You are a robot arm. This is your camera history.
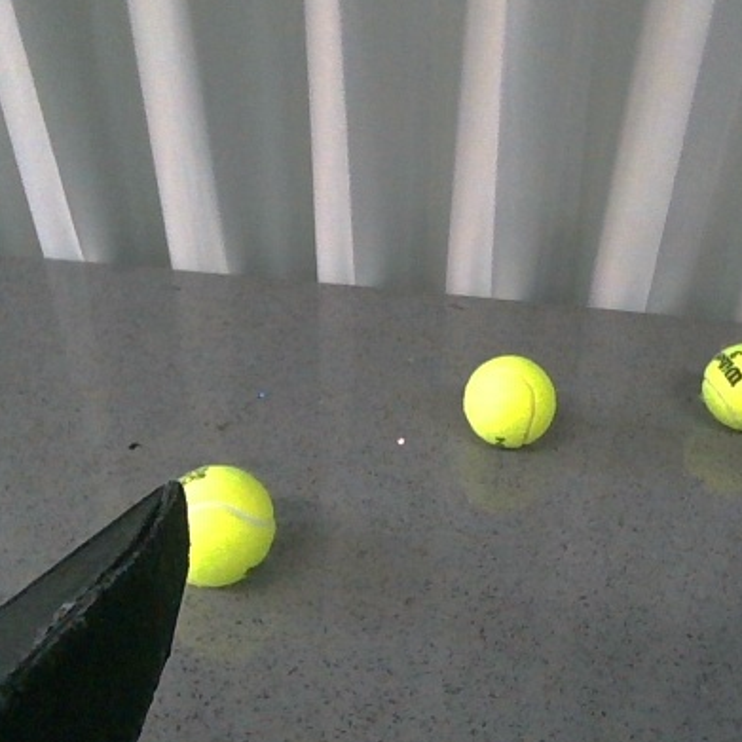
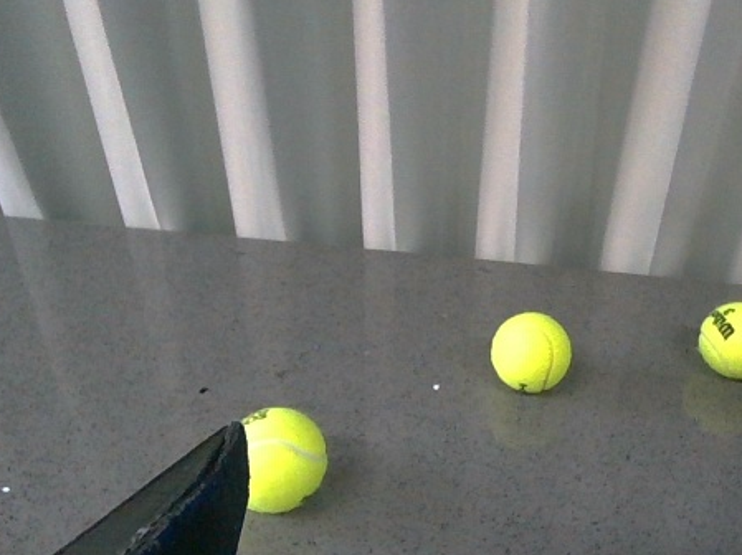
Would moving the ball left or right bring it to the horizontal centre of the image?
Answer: left
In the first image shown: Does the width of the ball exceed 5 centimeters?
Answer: Yes
